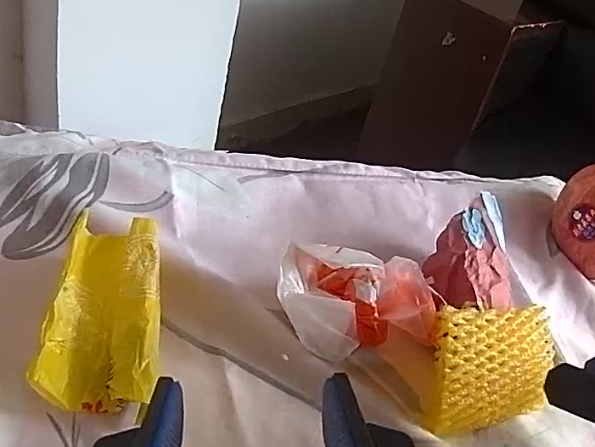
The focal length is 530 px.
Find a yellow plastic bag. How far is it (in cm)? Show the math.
Pixel: (97, 359)
Opposite edges: (47, 309), (160, 318)
Span in pixels = √((160 - 47)² + (318 - 309)²) = 113 px
Real span ≈ 4.6 cm
Distance = focal length × real span / span in pixels = 530 × 4.6 / 113 = 21.6 cm
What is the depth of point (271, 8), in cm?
104.2
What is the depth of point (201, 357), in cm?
22.8
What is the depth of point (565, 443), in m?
0.226
